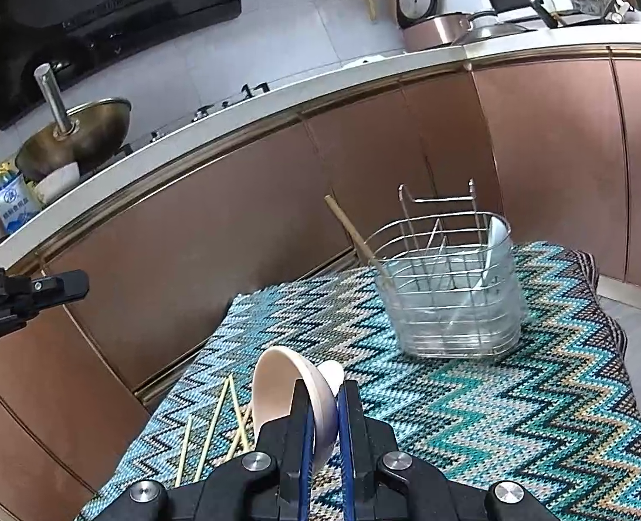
Input: Give the depth of the spot at (601, 494) relative to the camera. Report lengths in mm. Tell me briefly.
Output: Around 161 millimetres.
Input: What depth does the camera see the spot at (185, 267) at? Report lengths in mm. Tell me briefly.
Output: Somewhere near 639 millimetres.
Input: Between the spot at (601, 494) and the spot at (533, 141), what's the distance? Report lengths in mm. Tell me briefly.
Output: Close to 964 millimetres.
